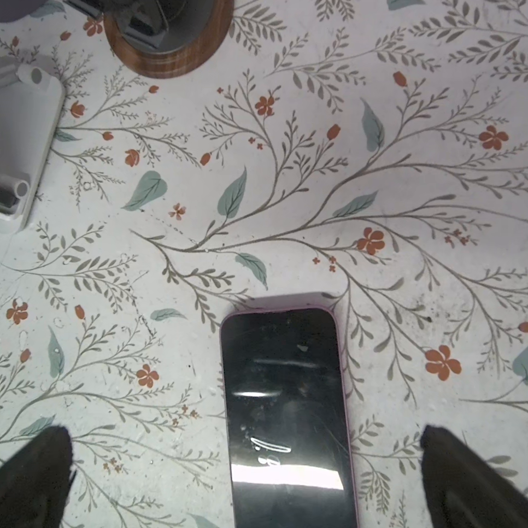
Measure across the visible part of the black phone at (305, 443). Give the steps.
Actual size ≈ 6.9 cm
Endpoints: (229, 450), (348, 440)
Size in the image = sqrt((348 - 229)^2 + (450 - 440)^2) = 119 px
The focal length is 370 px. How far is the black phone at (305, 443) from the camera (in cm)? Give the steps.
Depth = focal length * actual size / size in the image = 370 * 6.9 / 119 = 21.5 cm
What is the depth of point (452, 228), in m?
0.22
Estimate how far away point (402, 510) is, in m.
0.21
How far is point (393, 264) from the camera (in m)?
0.22
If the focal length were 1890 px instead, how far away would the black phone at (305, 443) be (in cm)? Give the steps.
Depth = focal length * actual size / size in the image = 1890 * 6.9 / 119 = 109.6 cm
